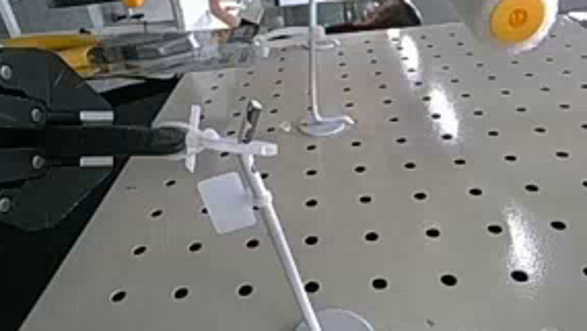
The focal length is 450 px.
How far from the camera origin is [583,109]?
0.296 meters

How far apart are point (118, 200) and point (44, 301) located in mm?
74

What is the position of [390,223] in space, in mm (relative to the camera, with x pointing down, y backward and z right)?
(28, -225, 48)

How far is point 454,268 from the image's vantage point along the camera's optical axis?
0.644 ft

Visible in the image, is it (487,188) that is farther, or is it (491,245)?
(487,188)

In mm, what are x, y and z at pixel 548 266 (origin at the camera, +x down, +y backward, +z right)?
(42, -191, 108)

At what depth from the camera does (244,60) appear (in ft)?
0.862

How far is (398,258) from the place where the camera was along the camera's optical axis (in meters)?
0.205

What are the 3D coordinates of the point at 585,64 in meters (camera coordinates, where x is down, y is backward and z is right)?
(-0.082, -0.355, 0.236)

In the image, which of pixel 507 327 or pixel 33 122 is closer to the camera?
pixel 33 122

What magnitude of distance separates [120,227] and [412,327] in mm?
160

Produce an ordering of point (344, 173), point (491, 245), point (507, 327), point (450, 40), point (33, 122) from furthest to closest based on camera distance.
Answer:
point (450, 40), point (344, 173), point (491, 245), point (507, 327), point (33, 122)

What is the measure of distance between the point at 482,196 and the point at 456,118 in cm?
8.7

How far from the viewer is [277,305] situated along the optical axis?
191 millimetres

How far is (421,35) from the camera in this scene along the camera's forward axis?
454 mm

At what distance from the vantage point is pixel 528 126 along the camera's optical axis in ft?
0.935

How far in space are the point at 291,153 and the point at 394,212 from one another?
85 mm

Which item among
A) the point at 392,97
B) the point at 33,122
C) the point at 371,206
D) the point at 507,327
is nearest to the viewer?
the point at 33,122

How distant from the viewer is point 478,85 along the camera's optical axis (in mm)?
341

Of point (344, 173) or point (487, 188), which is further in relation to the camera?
point (344, 173)

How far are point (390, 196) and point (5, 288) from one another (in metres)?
0.198

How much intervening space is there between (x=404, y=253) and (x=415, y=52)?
26.2cm

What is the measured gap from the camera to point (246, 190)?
0.139 metres
